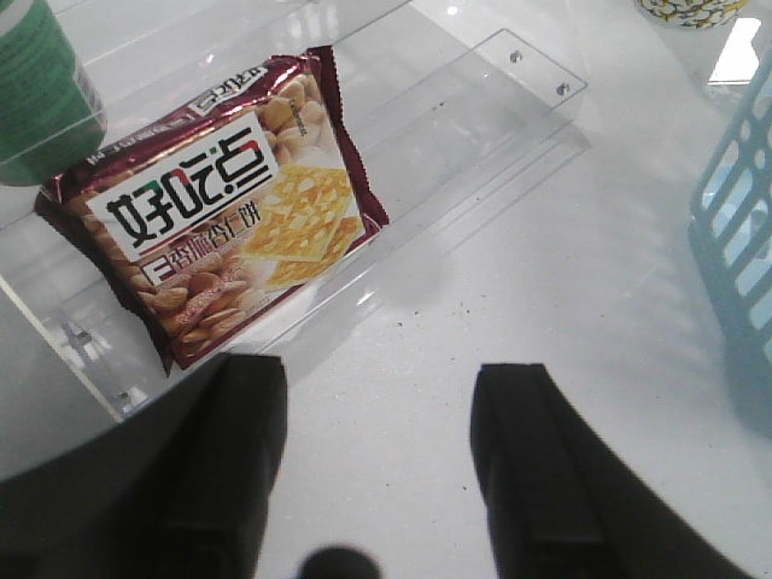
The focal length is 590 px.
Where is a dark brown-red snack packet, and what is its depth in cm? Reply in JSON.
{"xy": [223, 205], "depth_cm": 27.4}
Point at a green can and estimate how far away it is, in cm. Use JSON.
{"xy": [52, 123], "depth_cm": 25.3}
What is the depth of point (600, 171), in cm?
40.2
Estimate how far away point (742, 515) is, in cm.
29.0
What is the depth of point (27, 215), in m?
0.39
